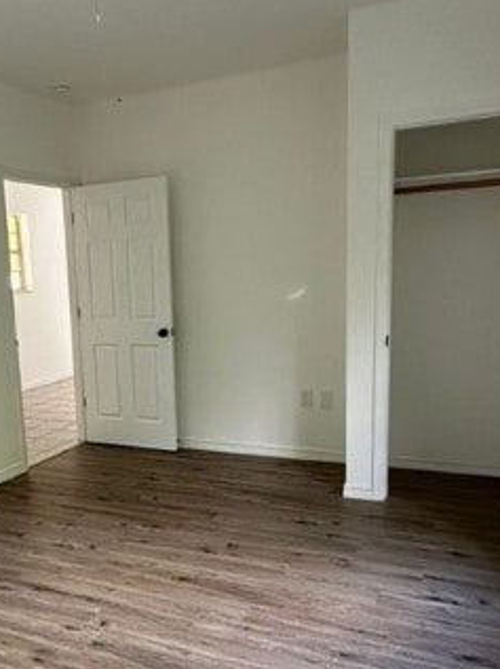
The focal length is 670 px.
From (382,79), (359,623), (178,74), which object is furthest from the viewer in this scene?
(178,74)

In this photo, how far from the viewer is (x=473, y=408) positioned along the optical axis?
4.58 m

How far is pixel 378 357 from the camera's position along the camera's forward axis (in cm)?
396

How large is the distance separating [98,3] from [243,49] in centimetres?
121

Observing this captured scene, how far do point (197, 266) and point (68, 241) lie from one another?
1.11 metres

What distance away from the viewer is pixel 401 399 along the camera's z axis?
4734 millimetres

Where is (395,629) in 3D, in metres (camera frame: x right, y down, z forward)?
(0.55, 1.18, 2.65)

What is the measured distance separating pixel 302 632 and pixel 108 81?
378 cm

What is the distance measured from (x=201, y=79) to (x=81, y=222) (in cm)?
137

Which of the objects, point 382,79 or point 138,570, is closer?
point 138,570

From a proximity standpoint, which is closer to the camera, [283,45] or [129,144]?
[283,45]

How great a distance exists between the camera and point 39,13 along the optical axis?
339 centimetres

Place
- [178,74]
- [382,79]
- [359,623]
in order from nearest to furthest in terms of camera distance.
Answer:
[359,623] < [382,79] < [178,74]

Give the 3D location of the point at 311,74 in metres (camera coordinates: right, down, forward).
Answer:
(0.34, -1.65, 4.66)

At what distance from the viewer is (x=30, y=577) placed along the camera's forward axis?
3.00 meters

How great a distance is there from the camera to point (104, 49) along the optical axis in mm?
4043

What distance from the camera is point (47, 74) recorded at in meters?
4.43

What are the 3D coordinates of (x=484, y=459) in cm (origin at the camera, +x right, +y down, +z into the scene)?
(146, 84, 458)

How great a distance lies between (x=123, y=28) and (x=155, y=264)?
1.73m

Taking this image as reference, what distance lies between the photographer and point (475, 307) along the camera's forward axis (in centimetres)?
454

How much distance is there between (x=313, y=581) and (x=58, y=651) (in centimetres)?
120

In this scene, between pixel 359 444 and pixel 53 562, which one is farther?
pixel 359 444

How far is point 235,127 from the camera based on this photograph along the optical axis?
4.90 meters
